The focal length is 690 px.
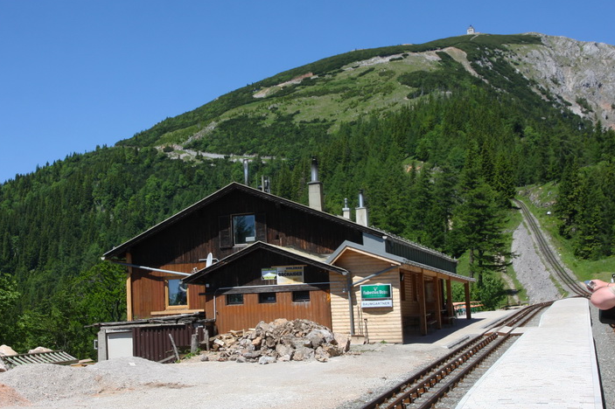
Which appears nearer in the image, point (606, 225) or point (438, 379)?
point (438, 379)

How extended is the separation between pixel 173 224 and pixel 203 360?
915 cm

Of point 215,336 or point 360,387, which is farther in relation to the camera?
point 215,336

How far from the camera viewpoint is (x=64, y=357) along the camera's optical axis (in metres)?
24.2

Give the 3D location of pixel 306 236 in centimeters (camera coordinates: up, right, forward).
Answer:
(-135, -4, 2905)

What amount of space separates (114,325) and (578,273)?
60.9m

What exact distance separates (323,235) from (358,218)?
6193 millimetres

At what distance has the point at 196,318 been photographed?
2476 cm

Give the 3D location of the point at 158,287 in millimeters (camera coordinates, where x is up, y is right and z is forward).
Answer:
(-3619, -6437, 29750)

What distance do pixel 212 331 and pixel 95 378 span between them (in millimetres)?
8087

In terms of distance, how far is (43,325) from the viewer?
5859 centimetres

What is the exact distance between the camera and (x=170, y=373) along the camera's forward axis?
18.7 metres

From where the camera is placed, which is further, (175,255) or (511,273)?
(511,273)

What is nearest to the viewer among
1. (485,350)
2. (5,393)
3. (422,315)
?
(5,393)

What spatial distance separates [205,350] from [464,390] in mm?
11547

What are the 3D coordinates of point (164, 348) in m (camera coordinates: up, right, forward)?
(-4.91, -4.87, 23.46)

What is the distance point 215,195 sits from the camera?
95.6 ft

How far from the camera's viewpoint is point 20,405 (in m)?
14.6

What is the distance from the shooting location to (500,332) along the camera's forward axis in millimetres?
28179

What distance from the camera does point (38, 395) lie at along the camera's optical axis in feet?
50.9

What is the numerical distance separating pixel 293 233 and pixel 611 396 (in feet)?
56.7

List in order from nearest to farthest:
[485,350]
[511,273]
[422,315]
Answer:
[485,350] → [422,315] → [511,273]

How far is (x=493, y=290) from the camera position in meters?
54.9
